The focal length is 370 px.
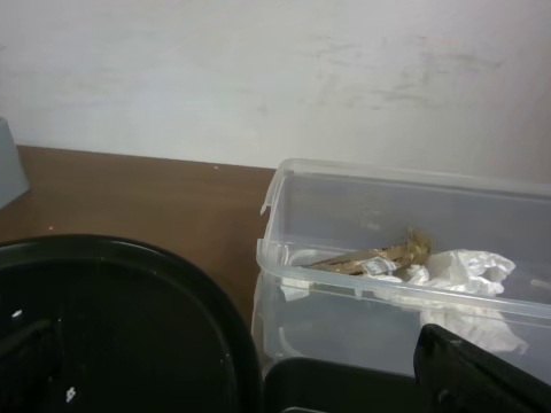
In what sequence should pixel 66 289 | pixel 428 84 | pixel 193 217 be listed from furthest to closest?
pixel 428 84 → pixel 193 217 → pixel 66 289

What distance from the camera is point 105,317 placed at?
31.1 cm

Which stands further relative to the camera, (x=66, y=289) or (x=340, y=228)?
(x=340, y=228)

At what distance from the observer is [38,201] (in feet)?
1.580

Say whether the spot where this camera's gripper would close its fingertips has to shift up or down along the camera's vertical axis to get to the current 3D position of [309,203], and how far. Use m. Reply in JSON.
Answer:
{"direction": "up", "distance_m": 0.038}

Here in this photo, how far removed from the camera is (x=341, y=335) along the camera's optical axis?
0.317m

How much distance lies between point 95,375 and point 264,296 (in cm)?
14.7

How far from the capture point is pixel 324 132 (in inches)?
23.61

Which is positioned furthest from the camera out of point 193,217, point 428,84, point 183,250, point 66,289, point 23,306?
point 428,84

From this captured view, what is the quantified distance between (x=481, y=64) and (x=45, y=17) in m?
0.654

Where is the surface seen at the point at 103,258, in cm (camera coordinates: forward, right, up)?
(37.4, -18.1, -5.5)

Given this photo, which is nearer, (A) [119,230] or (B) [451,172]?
(A) [119,230]

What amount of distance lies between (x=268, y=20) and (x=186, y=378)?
1.568 ft

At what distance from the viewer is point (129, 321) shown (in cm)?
30.9

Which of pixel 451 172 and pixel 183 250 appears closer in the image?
pixel 183 250

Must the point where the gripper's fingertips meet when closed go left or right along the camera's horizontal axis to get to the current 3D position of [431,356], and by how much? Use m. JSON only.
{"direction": "right", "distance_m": 0.047}

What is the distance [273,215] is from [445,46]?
15.82 inches

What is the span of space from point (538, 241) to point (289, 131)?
0.351 m

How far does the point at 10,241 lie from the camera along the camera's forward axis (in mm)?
362

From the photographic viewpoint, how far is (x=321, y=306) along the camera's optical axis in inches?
13.23

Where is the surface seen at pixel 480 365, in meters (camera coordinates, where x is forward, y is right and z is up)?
(0.076, 0.039, -0.031)

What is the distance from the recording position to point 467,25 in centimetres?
52.0

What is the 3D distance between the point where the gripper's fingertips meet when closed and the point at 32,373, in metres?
0.047

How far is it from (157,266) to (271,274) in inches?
6.96

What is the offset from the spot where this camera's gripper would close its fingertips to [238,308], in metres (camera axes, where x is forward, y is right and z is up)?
(0.248, -0.025, -0.059)

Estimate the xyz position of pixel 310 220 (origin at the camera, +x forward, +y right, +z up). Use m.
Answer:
(0.418, 0.037, -0.016)

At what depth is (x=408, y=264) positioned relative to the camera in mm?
364
